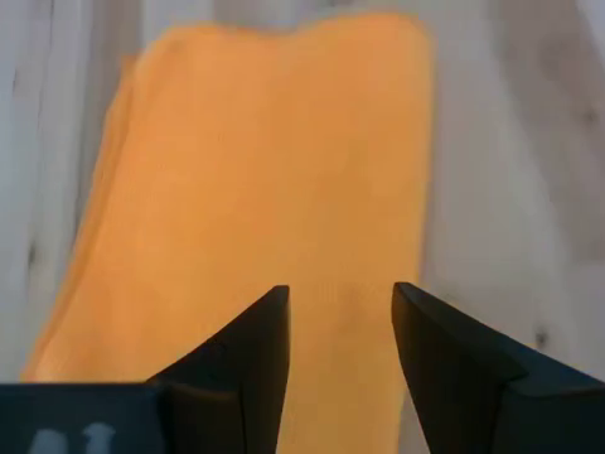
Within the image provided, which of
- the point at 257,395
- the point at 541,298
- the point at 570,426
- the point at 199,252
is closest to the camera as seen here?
the point at 570,426

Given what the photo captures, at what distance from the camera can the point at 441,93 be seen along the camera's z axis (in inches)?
6.82

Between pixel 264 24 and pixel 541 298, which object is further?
pixel 264 24

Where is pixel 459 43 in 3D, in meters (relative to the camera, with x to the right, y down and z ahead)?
(0.069, -0.081, 0.179)

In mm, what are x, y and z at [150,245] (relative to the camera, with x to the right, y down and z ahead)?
(-68, 8, 183)

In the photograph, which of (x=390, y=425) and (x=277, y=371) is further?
(x=390, y=425)

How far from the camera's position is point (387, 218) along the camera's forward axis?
16.3 cm

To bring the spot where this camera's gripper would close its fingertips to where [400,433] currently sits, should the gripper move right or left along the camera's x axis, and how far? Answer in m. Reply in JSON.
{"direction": "right", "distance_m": 0.024}

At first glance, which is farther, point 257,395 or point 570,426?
point 257,395

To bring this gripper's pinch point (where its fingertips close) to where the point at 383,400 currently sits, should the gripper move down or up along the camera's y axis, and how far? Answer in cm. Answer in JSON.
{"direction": "down", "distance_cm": 4.2}

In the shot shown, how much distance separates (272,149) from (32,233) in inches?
5.05

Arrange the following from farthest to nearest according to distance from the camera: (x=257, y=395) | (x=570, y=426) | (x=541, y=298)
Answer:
(x=541, y=298)
(x=257, y=395)
(x=570, y=426)

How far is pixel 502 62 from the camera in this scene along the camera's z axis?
0.563 ft

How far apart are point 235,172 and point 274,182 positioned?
20mm

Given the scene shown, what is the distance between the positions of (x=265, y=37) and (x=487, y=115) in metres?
0.11

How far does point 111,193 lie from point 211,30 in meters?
0.10

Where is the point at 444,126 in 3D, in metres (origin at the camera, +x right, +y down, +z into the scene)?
(0.058, -0.041, 0.168)

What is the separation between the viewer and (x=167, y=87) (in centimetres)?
20.7

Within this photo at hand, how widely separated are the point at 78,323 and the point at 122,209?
0.05 metres

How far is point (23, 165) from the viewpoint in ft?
0.71

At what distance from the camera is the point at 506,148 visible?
0.16 metres

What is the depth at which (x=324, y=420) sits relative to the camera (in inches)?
5.76

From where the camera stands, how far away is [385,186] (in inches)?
6.58

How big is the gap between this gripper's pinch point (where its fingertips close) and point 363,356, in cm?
5.1

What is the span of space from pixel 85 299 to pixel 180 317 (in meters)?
0.05

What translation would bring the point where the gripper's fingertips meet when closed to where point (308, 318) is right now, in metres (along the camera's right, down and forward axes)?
(-0.008, 0.015, 0.049)

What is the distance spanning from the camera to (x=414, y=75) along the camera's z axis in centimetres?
17.9
